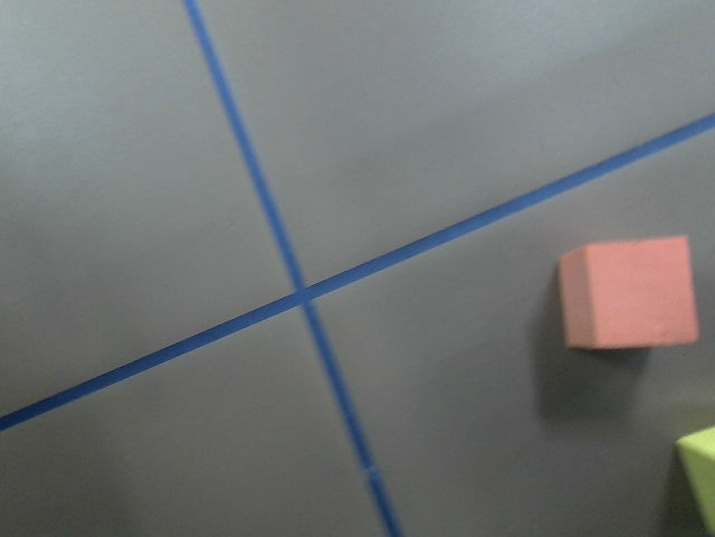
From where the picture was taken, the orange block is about 12.4 inches away.
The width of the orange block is 3.3 inches.
